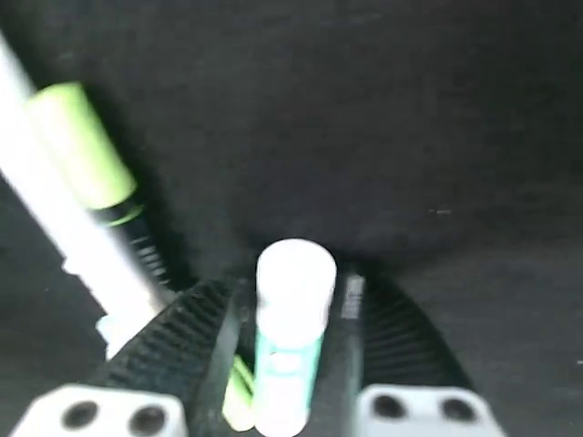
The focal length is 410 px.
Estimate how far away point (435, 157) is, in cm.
9.1
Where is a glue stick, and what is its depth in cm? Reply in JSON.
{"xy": [296, 269], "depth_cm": 10.5}
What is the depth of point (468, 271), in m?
0.11
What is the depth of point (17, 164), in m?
0.09
